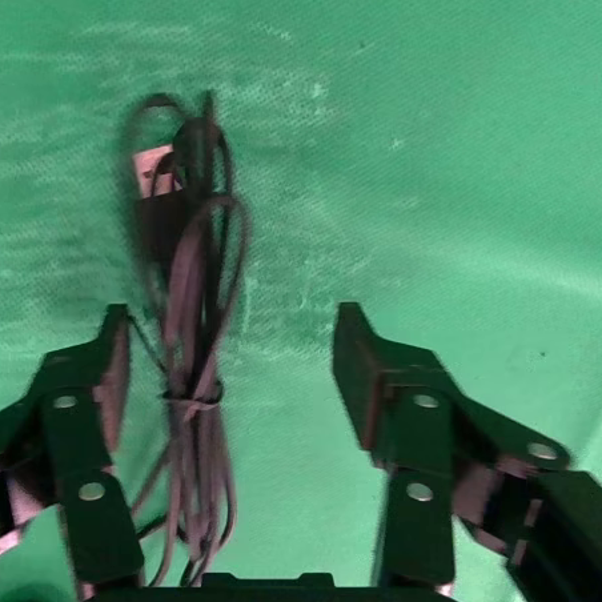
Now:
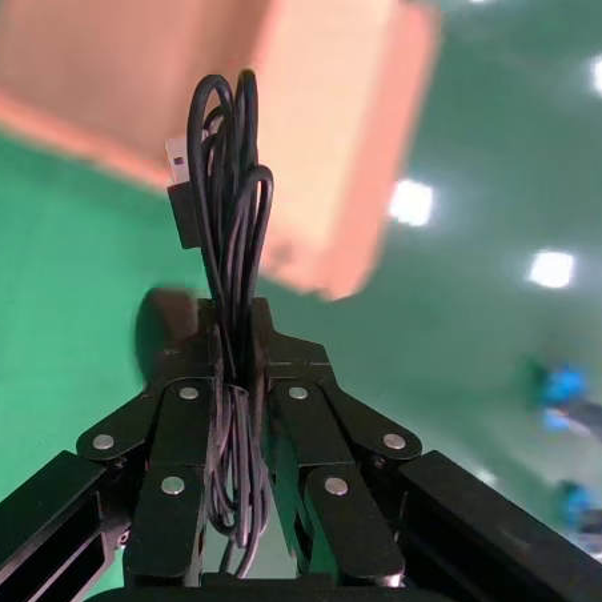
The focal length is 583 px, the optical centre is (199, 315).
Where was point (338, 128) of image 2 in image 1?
out of view
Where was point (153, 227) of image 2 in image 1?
out of view
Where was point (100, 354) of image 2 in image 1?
out of view
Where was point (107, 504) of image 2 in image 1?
on the gripper
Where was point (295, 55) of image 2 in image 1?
out of view
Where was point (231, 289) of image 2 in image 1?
moved
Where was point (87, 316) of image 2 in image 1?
out of view
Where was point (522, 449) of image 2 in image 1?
out of view
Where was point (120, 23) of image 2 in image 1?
out of view
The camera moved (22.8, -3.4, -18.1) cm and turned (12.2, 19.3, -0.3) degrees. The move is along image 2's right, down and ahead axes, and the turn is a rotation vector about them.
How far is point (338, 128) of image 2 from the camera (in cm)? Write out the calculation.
Same point in image 1: out of view, so can't triangulate
Depth by eye ≈ 50.3 cm
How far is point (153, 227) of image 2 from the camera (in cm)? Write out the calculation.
Same point in image 1: out of view, so can't triangulate
Depth by eye ≈ 43.9 cm
